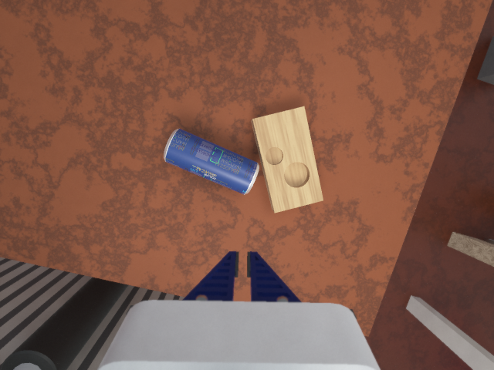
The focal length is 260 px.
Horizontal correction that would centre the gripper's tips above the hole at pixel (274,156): 8.1 cm
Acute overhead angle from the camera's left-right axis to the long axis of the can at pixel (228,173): 24 degrees
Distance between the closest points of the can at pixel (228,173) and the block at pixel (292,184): 0.7 cm
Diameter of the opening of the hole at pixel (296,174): 4.0 cm
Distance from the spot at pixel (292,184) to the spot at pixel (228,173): 11.1 cm
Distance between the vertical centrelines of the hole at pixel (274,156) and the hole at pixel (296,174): 4.6 cm
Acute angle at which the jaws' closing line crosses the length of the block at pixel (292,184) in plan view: 75 degrees
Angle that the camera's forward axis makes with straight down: 9 degrees
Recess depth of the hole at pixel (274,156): 0.7 cm
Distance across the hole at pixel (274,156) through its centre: 2.7 cm
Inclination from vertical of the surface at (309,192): 90 degrees
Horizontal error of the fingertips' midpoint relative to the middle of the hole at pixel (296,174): 9.9 cm
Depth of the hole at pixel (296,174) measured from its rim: 1.3 cm
